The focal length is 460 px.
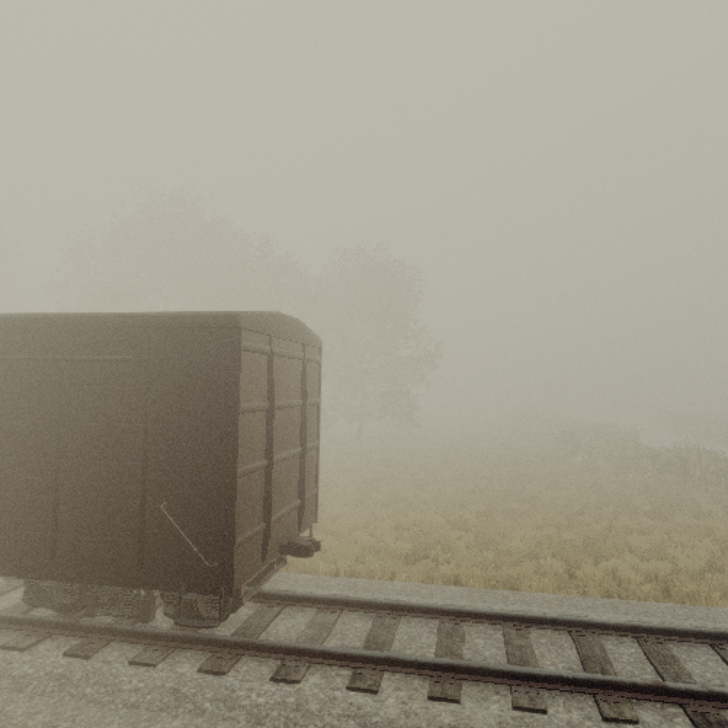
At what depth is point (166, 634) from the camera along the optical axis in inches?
280

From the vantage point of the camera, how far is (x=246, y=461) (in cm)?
663

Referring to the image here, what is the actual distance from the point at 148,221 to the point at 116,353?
88.5 feet

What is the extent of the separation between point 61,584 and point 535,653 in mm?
7256

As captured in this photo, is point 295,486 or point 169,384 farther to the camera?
point 295,486

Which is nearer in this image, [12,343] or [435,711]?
[435,711]

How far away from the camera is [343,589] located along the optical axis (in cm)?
934

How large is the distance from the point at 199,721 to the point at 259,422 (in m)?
3.67

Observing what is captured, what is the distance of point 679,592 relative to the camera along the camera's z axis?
879cm

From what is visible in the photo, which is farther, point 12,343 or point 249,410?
point 12,343

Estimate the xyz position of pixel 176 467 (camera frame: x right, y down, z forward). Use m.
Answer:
(-2.49, 1.39, 6.48)

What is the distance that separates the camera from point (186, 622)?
20.4ft

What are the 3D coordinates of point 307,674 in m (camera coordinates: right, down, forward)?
(-0.74, 4.19, 6.37)

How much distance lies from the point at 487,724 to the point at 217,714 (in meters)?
3.26

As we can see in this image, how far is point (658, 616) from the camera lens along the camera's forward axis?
7949mm

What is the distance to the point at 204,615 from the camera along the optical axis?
22.5 ft

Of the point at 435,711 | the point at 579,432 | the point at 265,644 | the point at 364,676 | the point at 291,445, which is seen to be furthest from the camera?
the point at 579,432

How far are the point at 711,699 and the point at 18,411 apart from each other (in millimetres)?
9951

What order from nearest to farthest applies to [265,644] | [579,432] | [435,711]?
[435,711]
[265,644]
[579,432]

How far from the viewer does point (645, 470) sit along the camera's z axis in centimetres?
2240

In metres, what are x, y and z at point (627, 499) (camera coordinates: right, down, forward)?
(9.89, 5.09, 16.71)

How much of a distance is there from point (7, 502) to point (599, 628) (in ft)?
29.7

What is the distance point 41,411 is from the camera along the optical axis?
700 cm
